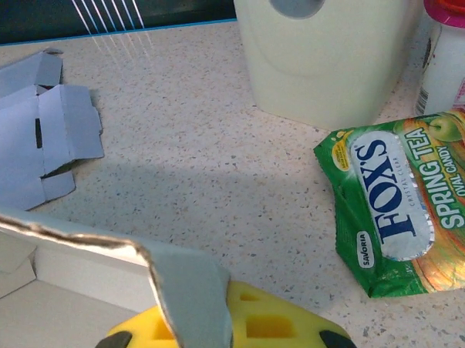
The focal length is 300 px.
If every pixel's x were replaced by width minus x, which side would the green snack bag at (395,173) land on, right or left?
Answer: left
To hold on to the green snack bag at (395,173) with a single half-width crop, which side should I cut away, right or left?
Answer: left
